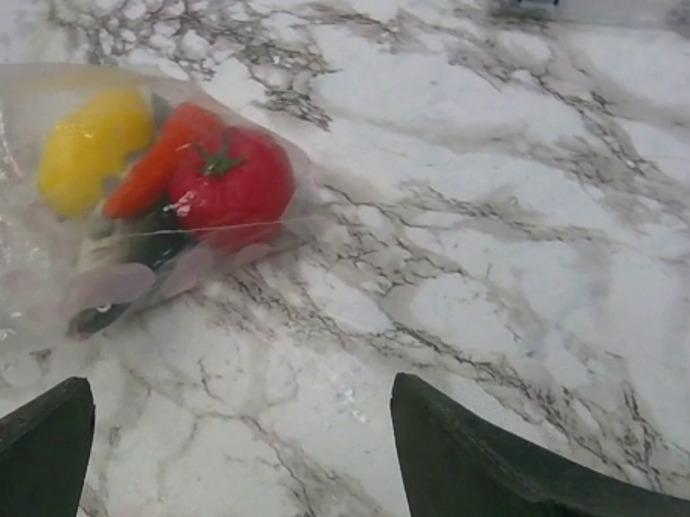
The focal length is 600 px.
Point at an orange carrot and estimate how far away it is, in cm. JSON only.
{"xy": [191, 121], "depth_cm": 34.4}
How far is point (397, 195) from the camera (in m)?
0.40
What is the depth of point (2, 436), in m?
0.10
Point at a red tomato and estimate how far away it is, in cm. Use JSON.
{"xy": [232, 185], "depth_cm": 34.9}
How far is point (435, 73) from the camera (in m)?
0.43
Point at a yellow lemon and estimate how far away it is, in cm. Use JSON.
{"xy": [89, 147], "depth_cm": 33.0}
